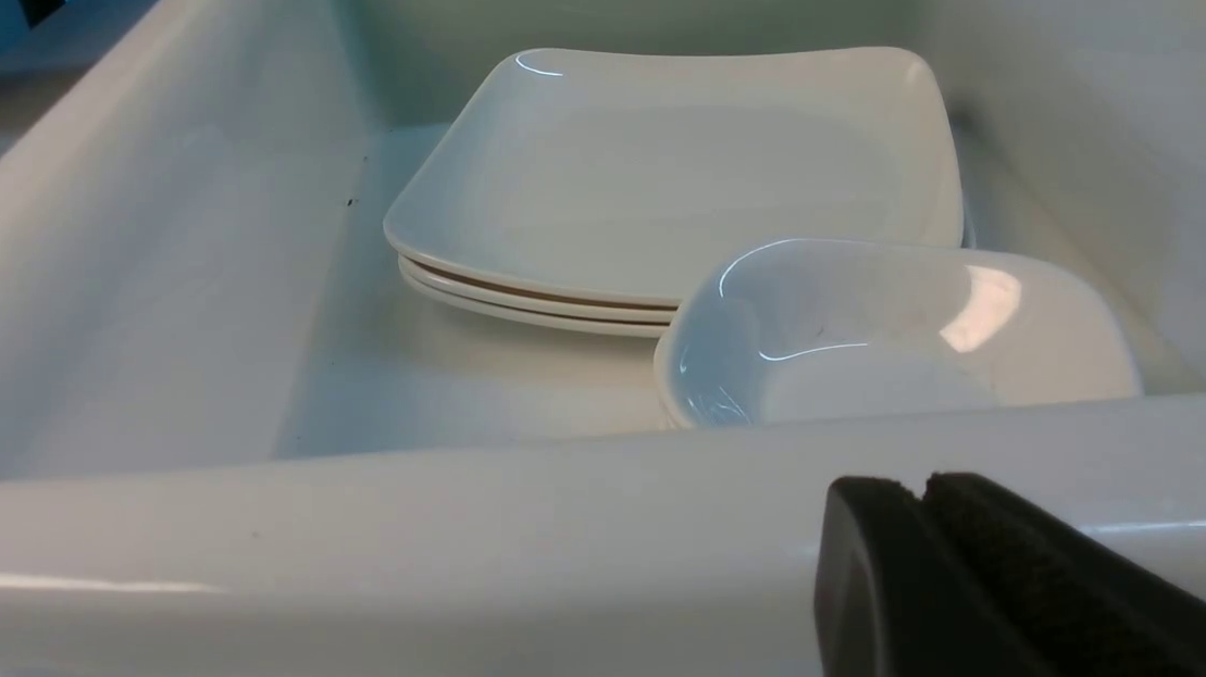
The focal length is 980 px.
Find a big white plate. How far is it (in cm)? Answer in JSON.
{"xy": [622, 168], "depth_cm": 49.4}
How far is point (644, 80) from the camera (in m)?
0.561
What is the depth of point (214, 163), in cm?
36.8
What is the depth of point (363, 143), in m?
0.594
